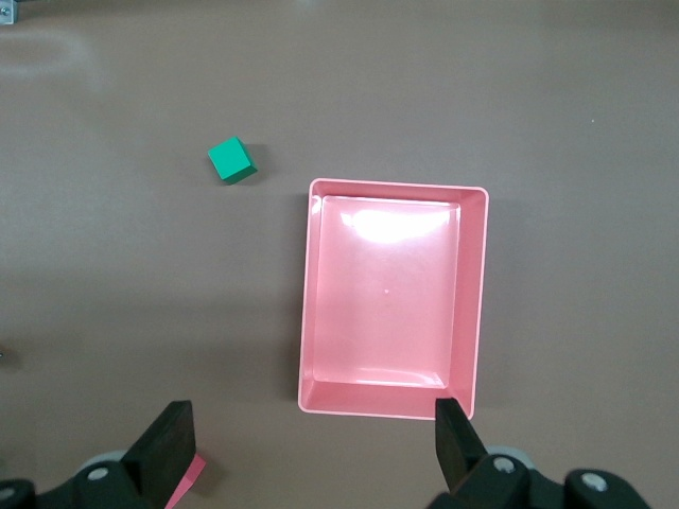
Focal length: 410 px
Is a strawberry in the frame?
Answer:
no
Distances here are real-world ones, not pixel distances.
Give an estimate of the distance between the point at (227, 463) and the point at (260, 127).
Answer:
547 mm
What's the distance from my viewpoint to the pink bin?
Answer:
577 mm
